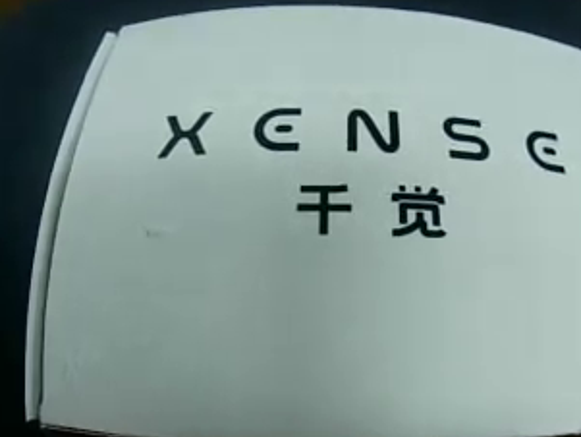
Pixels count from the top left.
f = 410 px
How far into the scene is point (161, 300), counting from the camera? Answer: about 9.2 centimeters
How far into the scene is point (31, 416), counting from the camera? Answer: about 8.6 centimeters
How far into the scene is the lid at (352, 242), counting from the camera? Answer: about 9.3 centimeters
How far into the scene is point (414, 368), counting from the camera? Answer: about 8.2 centimeters
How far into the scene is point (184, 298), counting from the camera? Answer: about 9.1 centimeters
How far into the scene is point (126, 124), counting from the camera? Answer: about 11.2 centimeters
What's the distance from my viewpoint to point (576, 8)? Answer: about 19.7 centimeters
